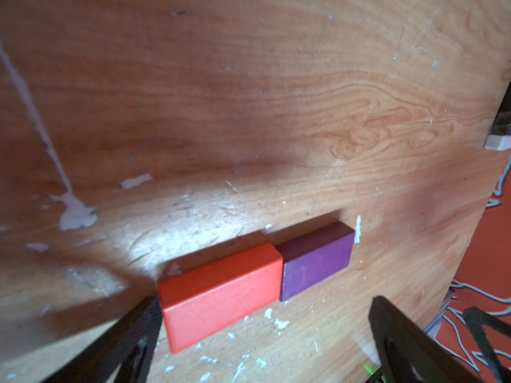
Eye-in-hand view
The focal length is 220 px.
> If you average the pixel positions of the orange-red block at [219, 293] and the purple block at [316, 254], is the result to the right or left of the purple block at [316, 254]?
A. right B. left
B
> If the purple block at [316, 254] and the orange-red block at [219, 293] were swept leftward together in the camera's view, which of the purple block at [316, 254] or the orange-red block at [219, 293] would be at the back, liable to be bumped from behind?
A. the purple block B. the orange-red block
A
